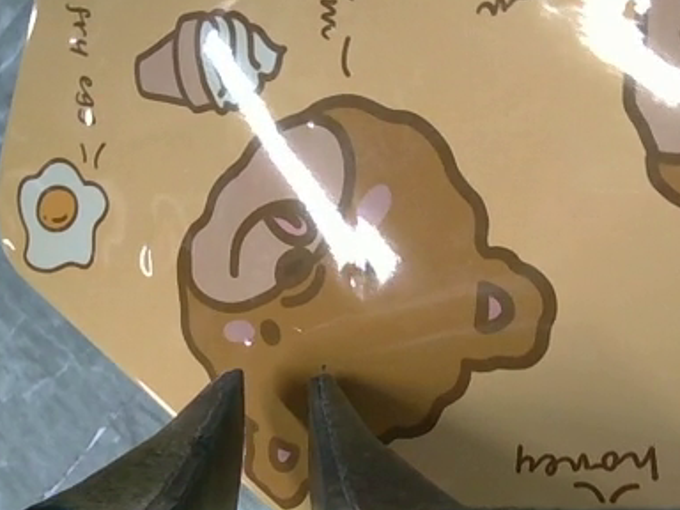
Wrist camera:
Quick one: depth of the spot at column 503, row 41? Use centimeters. Approximately 12.2 cm.
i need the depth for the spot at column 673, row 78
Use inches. 4.3 in.
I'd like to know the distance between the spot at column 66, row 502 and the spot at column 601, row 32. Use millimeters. Looks like 104 mm.
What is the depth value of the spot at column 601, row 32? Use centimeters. Roughly 11.4 cm from the viewpoint.
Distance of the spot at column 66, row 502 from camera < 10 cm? Yes.
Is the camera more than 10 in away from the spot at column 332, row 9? No.
